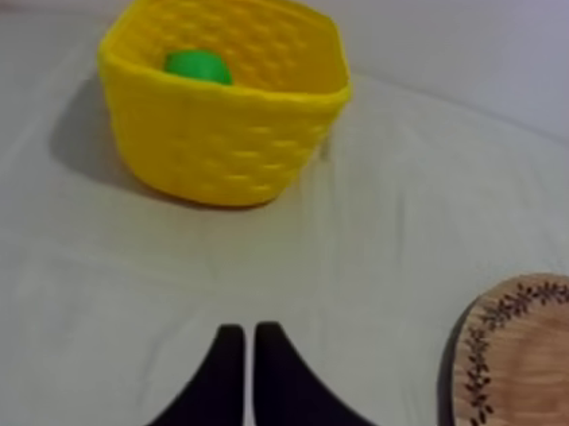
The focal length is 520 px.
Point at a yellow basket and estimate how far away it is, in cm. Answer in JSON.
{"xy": [219, 142], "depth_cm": 36.8}
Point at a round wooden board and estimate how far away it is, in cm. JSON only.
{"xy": [549, 332], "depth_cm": 38.3}
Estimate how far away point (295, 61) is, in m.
0.51
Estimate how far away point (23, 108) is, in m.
0.48
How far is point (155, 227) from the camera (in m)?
0.40
